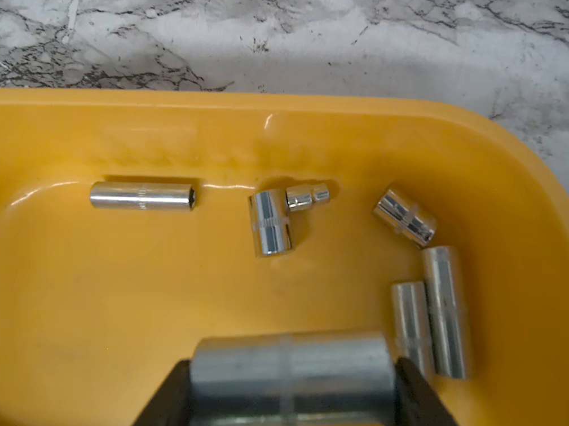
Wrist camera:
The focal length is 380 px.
### Tell me the sideways offset of the silver socket relative to the end effector. [m]
Roughly 0.005 meters to the right for the silver socket.

### how far is the silver socket off the gripper line vertically in the hand cam
[m]
Target offset 0.012 meters up.

### Depth estimate for the silver socket, please. [m]
Roughly 0.082 meters from the viewpoint.

